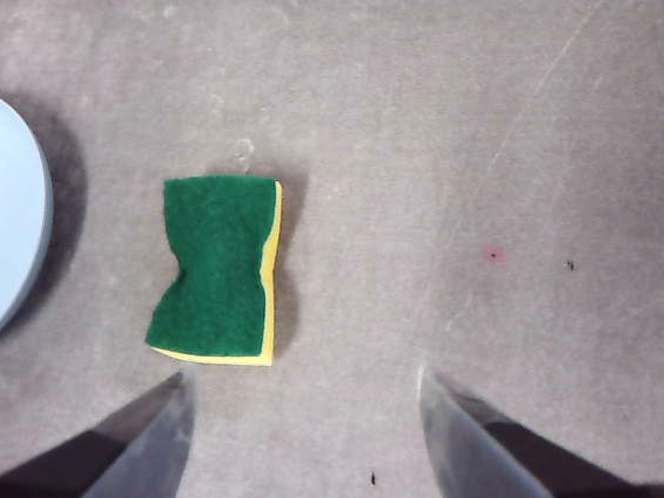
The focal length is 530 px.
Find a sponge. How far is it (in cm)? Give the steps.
Location: (213, 316)
Edges: (208, 361), (219, 175)
Size in the image = sqrt((219 - 208)^2 + (361 - 175)^2) = 186 px
Real size: about 10.2 cm
Depth = focal length * real size / size in the image = 530 * 10.2 / 186 = 29.1 cm
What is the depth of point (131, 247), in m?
0.337
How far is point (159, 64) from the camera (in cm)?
36.1
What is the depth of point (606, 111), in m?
0.284
